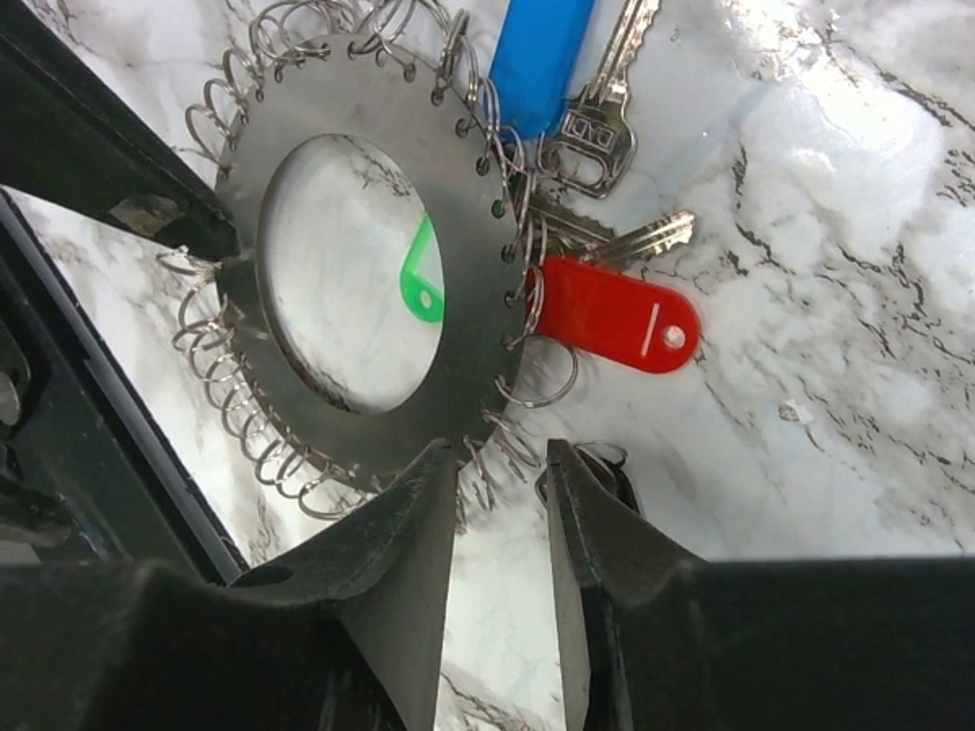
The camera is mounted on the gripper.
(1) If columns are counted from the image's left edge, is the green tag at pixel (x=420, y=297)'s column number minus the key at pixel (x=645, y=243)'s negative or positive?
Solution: Negative.
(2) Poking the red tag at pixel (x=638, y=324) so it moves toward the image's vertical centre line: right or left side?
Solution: Right.
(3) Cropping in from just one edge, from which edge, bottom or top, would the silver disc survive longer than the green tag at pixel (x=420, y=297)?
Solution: Bottom.
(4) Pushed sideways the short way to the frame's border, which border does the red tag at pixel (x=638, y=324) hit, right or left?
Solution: Right.
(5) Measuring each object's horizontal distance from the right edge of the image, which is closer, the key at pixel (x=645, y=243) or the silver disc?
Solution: The key.
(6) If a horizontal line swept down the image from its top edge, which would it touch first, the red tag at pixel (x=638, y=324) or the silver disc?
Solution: The silver disc.
